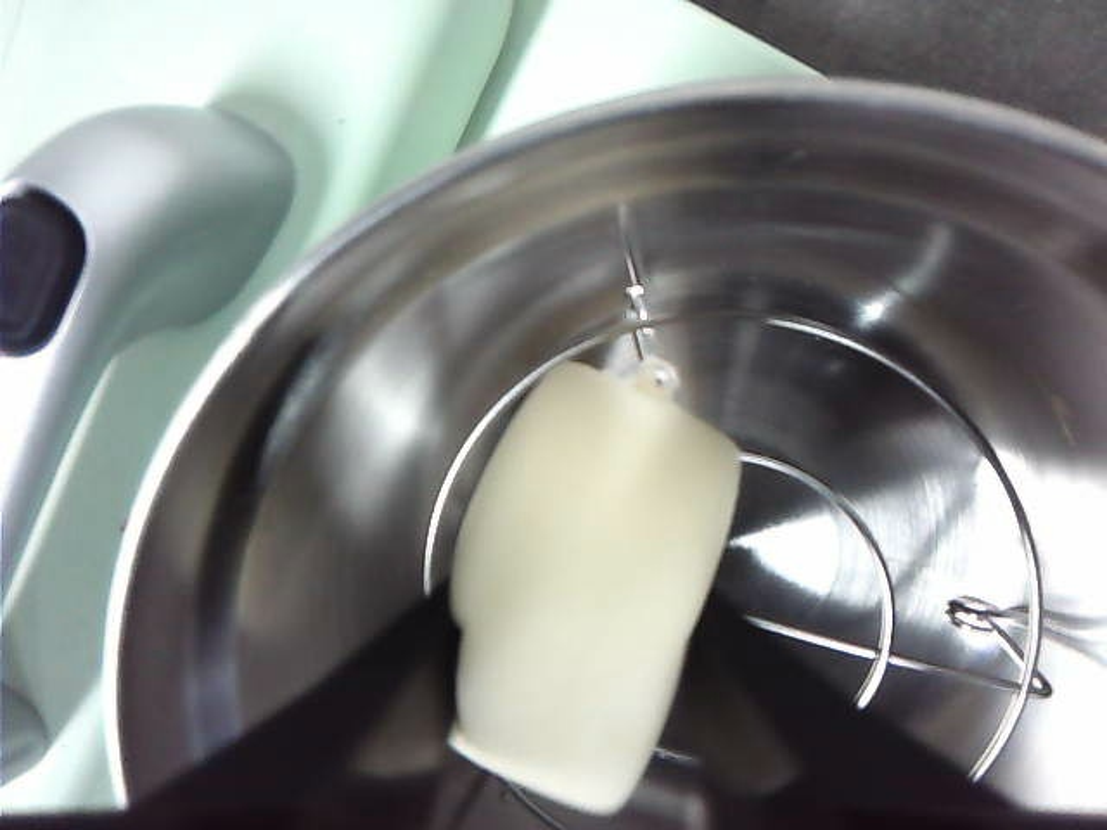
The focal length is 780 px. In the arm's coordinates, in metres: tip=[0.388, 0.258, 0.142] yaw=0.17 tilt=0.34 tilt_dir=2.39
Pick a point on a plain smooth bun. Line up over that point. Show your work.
Plain smooth bun: pixel (590, 571)
Going straight down, the gripper lands at: (573, 599)
Gap right in the image ≈ 0.007 m
Gap up in the image ≈ 0.014 m
Image right, in the arm's axes = (cos(yaw), sin(yaw)) = (cos(0.17), sin(0.17)) = (0.986, 0.169)
Image up, in the arm's axes = (-sin(yaw), cos(yaw)) = (-0.169, 0.986)
Move = gap right × image right + gap up × image up = 0.007 × (0.986, 0.169) + 0.014 × (-0.169, 0.986) = (0.005, 0.015) m
Goal = tip + move = (0.388, 0.258) + (0.005, 0.015) = (0.393, 0.273) m
Distance to move = √(0.005² + 0.015²) = 0.016 m
Lined up already (within 0.02 m)? 0.016 < 0.02, so yes
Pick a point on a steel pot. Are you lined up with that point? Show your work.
Steel pot: pixel (329, 346)
Going straight down, the gripper lands at: (573, 599)
Gap right in the image ≈ -0.027 m
Gap up in the image ≈ 0.039 m
Image right, in the arm's axes = (cos(yaw), sin(yaw)) = (cos(0.17), sin(0.17)) = (0.986, 0.169)
Image up, in the arm's axes = (-sin(yaw), cos(yaw)) = (-0.169, 0.986)
Move = gap right × image right + gap up × image up = -0.027 × (0.986, 0.169) + 0.039 × (-0.169, 0.986) = (-0.033, 0.034) m
Goal = tip + move = (0.388, 0.258) + (-0.033, 0.034) = (0.355, 0.292) m
Distance to move = √((-0.033)² + 0.034²) = 0.047 m
Lined up (within 0.02 m)? 0.047 ≥ 0.02, so no
